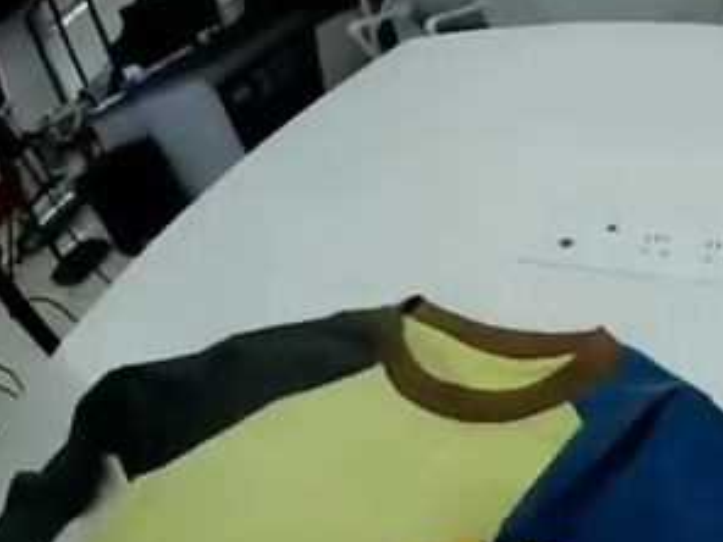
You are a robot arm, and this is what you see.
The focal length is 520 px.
**Let me know the depth of pixel (584, 135).
A: 44 centimetres
B: 27 centimetres
C: 11 centimetres
D: 17 centimetres**
A

**Depth of pixel (62, 167) from the viewer?
A: 393 centimetres
B: 204 centimetres**
A

**Could you check which is nearer to the camera, pixel (663, 15) or pixel (338, 128)?
A: pixel (663, 15)
B: pixel (338, 128)**
B

**Which is further into the scene, pixel (621, 120) or pixel (108, 35)?
A: pixel (108, 35)
B: pixel (621, 120)**
A

**Tell me the distance from the viewpoint to pixel (584, 115).
A: 190 centimetres
B: 47 centimetres
C: 94 centimetres
D: 23 centimetres**
B

**Estimate, in the real 3D scene, the distance from pixel (338, 128) to pixel (621, 120).
A: 16 centimetres
B: 24 centimetres
C: 36 centimetres
D: 52 centimetres**
C

